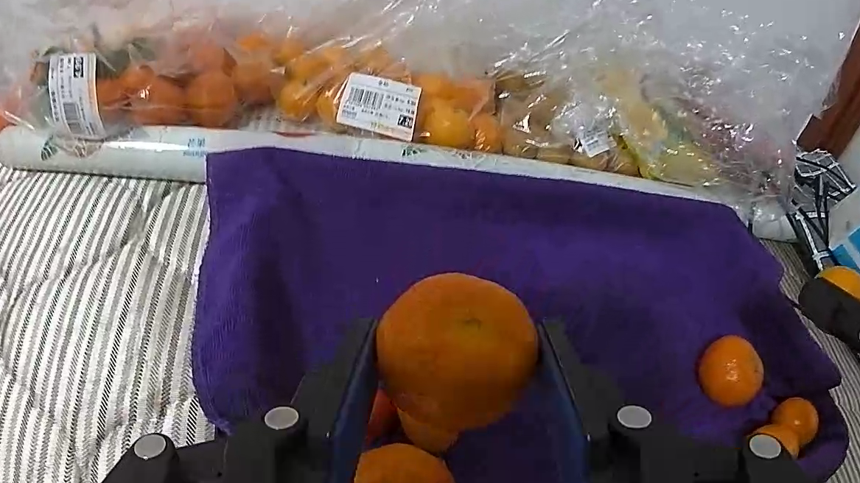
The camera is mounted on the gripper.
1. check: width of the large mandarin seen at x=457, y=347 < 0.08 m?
yes
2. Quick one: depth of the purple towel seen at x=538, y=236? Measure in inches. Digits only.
10.8
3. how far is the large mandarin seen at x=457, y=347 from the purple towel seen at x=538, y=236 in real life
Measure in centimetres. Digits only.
18.5
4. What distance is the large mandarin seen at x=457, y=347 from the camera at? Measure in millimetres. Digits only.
96
